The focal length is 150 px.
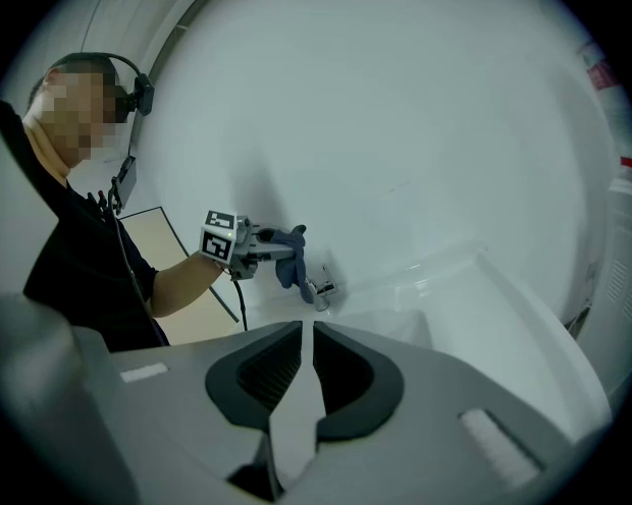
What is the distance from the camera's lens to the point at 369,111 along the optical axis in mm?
295

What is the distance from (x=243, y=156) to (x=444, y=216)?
0.678m

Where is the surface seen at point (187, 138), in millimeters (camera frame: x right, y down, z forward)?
(-678, -597, 539)

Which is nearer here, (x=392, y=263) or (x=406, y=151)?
(x=406, y=151)

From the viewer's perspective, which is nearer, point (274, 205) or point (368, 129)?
point (368, 129)

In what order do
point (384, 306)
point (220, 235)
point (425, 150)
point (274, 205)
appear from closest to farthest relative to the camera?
point (220, 235) < point (425, 150) < point (384, 306) < point (274, 205)

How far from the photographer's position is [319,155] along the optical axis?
0.389m

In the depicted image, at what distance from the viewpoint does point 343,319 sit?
0.462 meters

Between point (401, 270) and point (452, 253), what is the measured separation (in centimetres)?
15.4

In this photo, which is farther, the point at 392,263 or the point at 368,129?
the point at 392,263

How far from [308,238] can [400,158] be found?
0.359 m

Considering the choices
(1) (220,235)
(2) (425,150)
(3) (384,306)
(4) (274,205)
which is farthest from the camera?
(4) (274,205)

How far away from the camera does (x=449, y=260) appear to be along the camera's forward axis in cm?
34.7

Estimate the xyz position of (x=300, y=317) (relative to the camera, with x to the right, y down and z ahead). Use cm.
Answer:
(-6.2, 25.7, 58.2)

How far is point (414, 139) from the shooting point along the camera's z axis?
287 millimetres

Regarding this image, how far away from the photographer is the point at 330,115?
0.332m

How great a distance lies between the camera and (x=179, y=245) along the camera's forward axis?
90.8 cm

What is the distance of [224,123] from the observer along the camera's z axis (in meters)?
0.444

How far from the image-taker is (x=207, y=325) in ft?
2.710

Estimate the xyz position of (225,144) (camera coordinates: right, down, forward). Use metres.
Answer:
(-0.360, -0.434, 0.479)

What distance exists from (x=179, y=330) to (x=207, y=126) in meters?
1.122

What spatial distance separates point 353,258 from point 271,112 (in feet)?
1.787

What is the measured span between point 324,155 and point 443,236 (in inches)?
15.67
